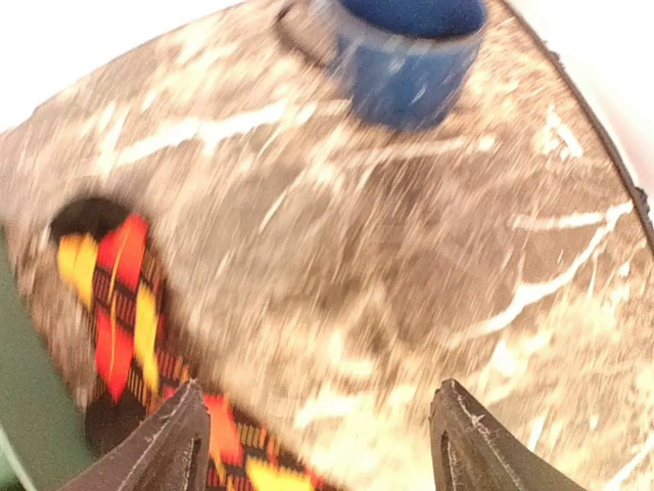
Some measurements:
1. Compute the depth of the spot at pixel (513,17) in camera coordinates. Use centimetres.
~24.6 cm.
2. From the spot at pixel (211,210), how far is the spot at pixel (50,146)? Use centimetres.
~20.1 cm.
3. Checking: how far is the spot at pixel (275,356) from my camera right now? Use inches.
~7.6 in.
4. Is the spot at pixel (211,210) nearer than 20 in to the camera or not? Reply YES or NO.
YES.
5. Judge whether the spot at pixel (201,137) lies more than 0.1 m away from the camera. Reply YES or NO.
YES.
